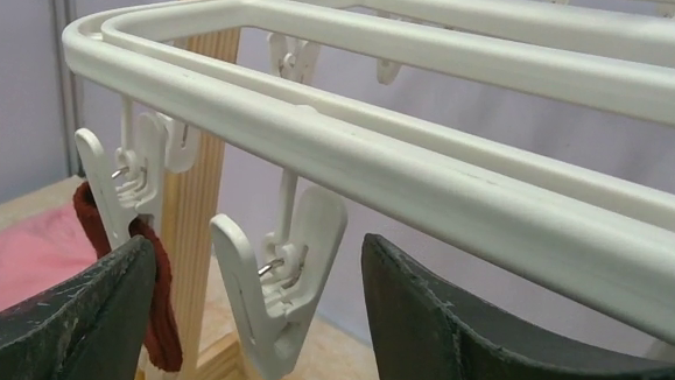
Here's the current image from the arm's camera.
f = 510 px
For the fingers to line up with the empty clip at (279,285), the hand should shift 0.6 centimeters to the right.
The distance between the camera and the empty clip at (279,285) comes out to 13.8 centimeters.
